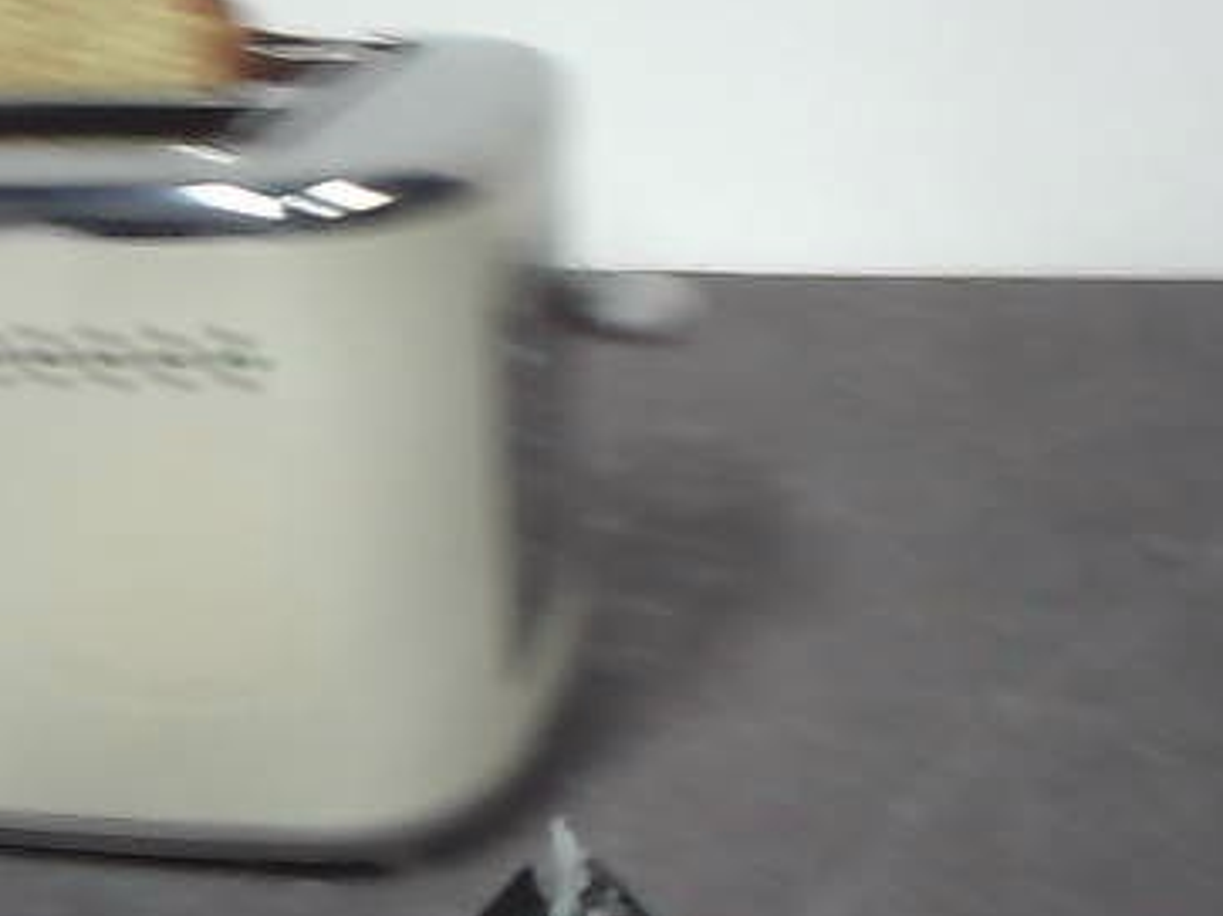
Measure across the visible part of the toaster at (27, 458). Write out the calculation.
Real size: about 17.9 cm
Edges: (9, 99), (47, 838)
Size in pixels = sqrt((47 - 9)^2 + (838 - 99)^2) = 740 px
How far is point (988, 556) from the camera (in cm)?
51.5
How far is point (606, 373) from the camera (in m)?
0.669
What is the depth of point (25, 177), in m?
0.305
